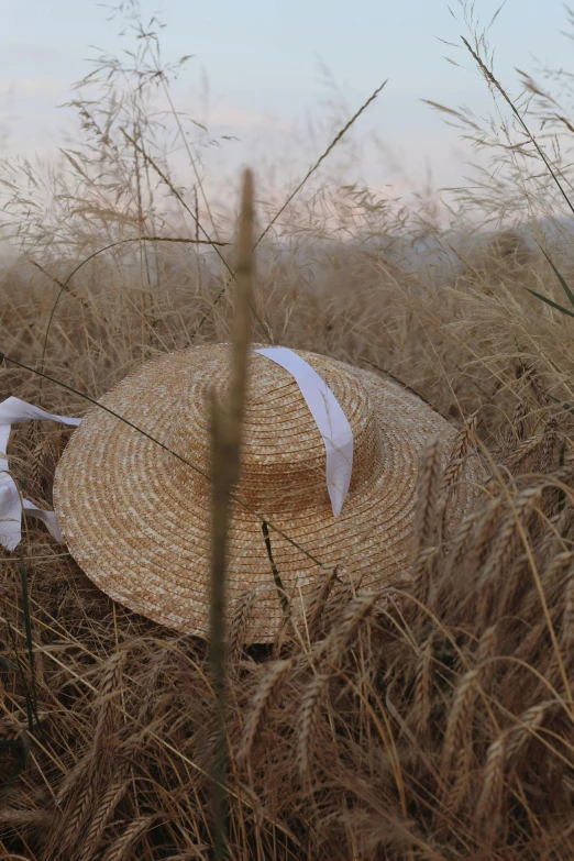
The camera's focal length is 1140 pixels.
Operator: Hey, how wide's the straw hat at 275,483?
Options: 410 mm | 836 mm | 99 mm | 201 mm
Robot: 410 mm
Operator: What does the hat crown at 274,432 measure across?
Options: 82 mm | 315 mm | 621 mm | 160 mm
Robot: 160 mm
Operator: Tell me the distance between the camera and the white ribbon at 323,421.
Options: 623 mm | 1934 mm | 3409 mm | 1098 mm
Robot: 1098 mm
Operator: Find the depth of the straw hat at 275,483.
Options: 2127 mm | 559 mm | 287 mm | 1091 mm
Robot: 1091 mm
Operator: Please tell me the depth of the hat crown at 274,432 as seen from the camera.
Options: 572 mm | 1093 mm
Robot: 1093 mm
